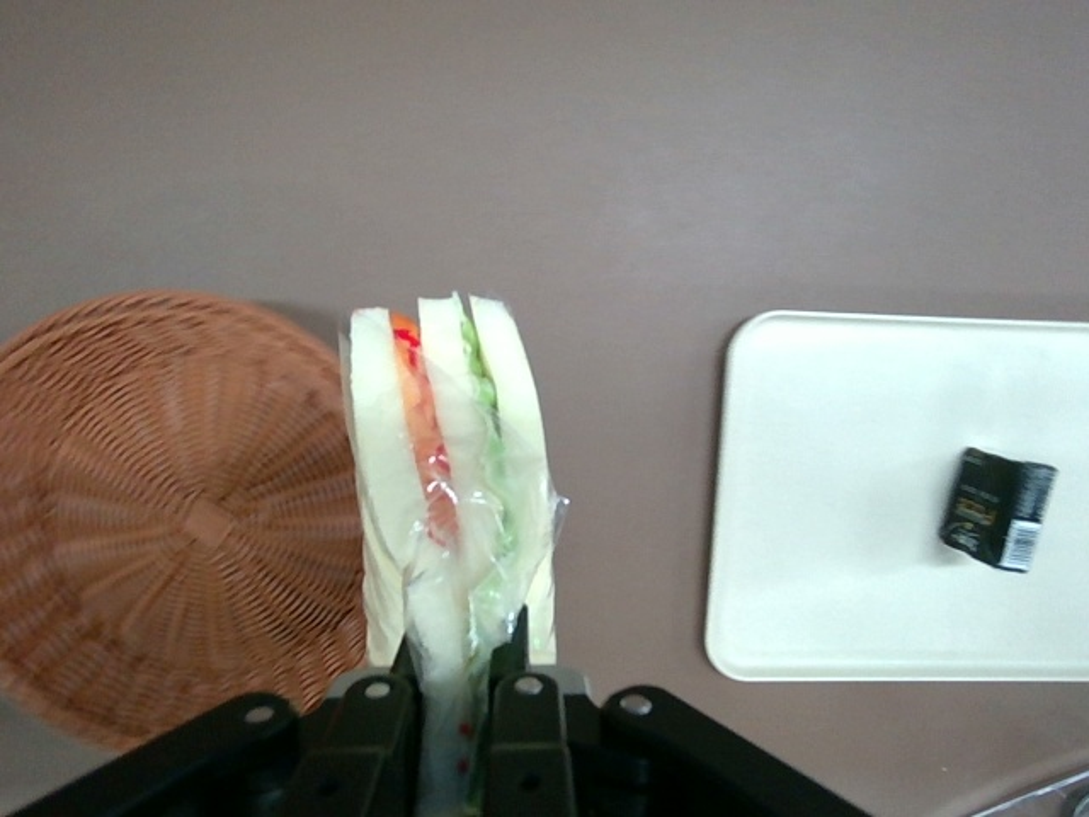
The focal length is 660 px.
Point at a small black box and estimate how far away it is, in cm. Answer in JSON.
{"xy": [999, 509], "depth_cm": 42.9}
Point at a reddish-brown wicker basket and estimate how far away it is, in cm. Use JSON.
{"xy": [160, 509], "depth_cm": 43.3}
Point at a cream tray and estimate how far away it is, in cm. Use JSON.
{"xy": [858, 496], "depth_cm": 46.9}
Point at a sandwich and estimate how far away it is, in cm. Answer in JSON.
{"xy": [448, 496], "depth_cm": 14.4}
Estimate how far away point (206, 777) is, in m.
0.094
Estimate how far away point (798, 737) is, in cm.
49.9
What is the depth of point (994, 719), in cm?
50.6
